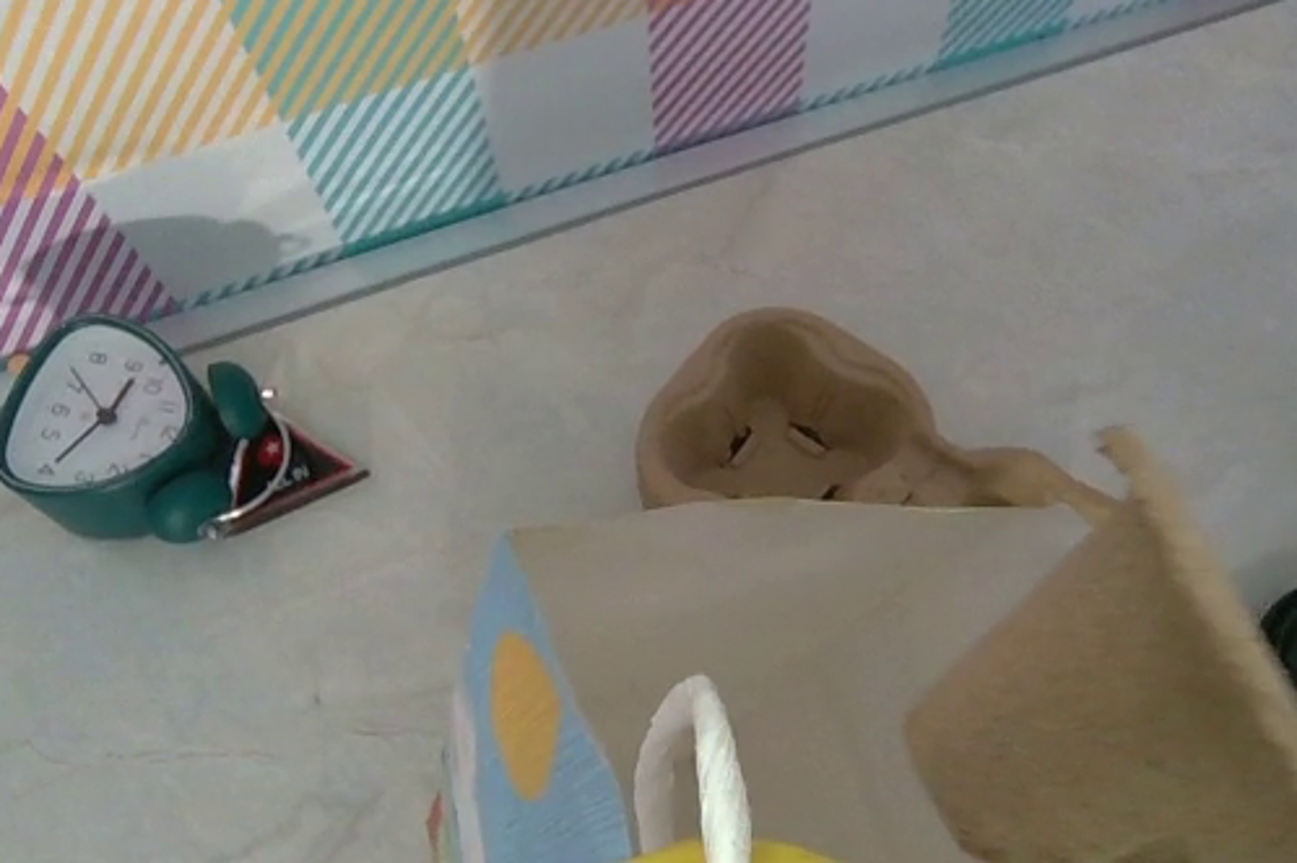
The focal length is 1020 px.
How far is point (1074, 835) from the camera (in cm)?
11.8
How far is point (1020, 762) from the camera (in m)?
0.124
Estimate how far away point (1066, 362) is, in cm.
51.0
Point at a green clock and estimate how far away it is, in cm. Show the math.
Position in the image: (113, 443)
Opposite edges: (13, 385), (226, 481)
Size in pixels = sqrt((226 - 13)^2 + (481 - 385)^2) = 234 px
True size ≈ 9.2 cm
Depth = focal length * true size / size in pixels = 1020 * 9.2 / 234 = 40.1 cm
